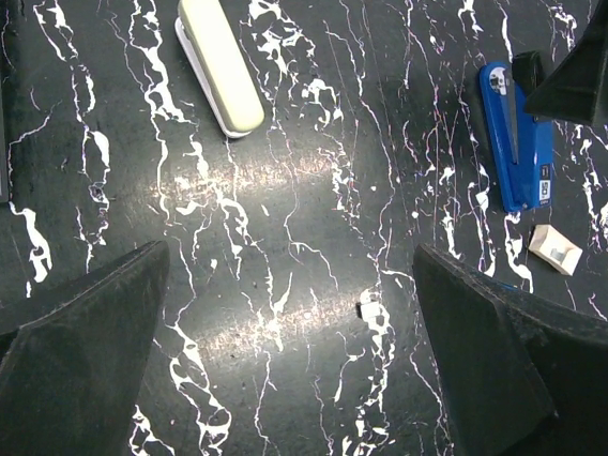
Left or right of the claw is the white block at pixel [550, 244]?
right
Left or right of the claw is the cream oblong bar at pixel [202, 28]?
left
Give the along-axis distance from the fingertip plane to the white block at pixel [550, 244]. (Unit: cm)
15.6 cm
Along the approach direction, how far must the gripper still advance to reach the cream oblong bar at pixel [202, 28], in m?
0.198 m
